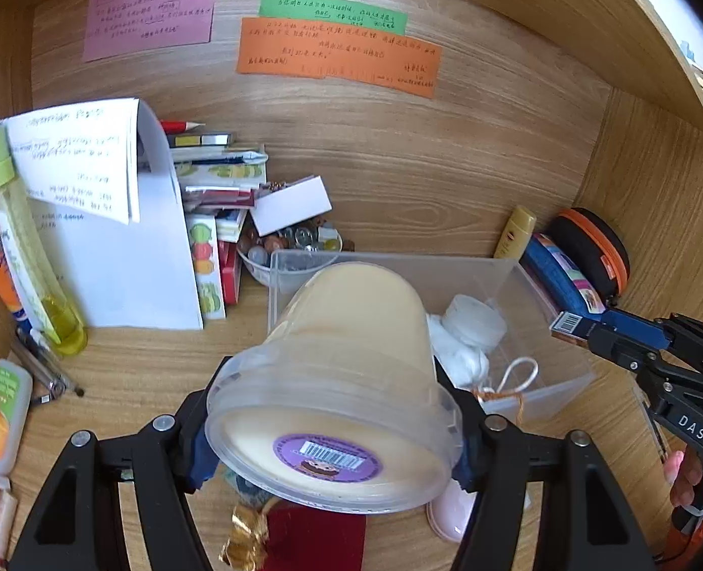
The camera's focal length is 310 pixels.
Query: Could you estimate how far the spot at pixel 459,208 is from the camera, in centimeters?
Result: I'd say 39.7 centimeters.
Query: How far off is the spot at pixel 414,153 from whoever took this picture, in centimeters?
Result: That's 33.5 centimeters.
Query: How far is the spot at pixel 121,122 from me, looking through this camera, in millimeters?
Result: Around 105 millimeters.
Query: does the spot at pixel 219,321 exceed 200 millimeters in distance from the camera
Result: Yes
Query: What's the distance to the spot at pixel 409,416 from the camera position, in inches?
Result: 2.4 inches from the camera.
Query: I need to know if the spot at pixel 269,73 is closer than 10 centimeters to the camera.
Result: No
